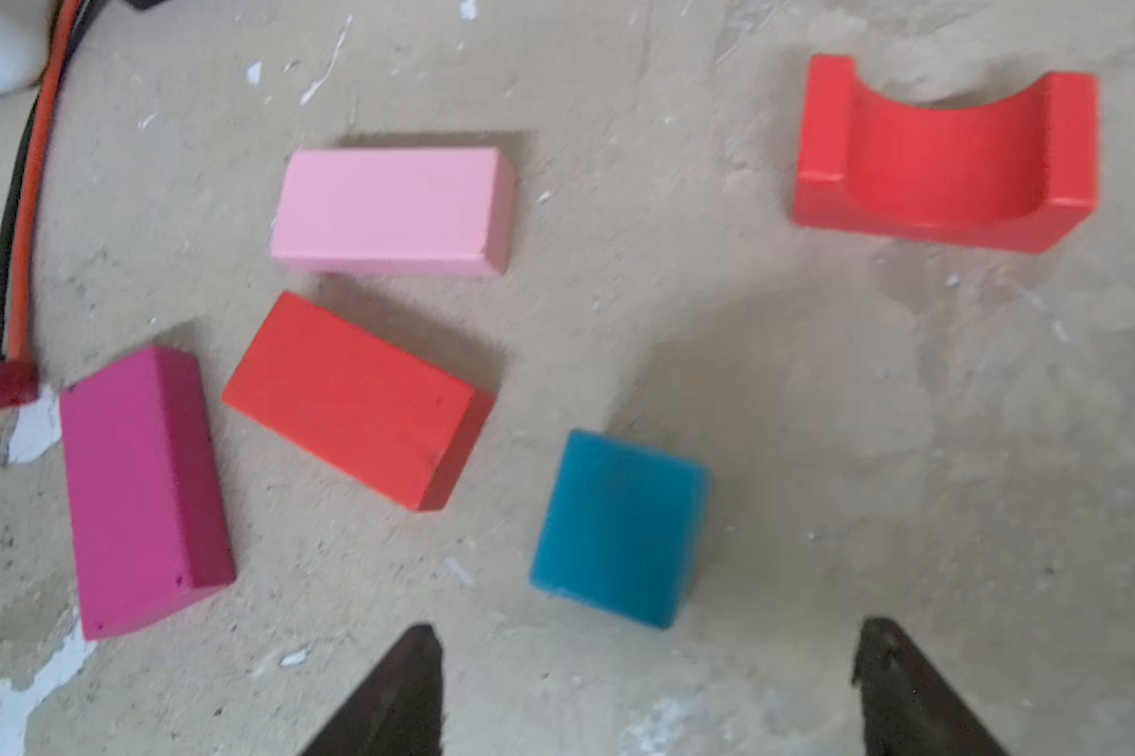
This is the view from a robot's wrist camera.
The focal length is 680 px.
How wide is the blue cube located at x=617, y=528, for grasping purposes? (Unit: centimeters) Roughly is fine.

3

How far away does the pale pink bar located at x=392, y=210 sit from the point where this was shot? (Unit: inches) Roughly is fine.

7

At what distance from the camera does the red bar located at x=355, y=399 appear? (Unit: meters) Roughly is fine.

0.16

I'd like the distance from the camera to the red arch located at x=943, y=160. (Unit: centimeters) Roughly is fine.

16

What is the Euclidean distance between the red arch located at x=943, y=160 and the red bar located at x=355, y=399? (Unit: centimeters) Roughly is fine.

15

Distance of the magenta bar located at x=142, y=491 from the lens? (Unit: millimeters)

164

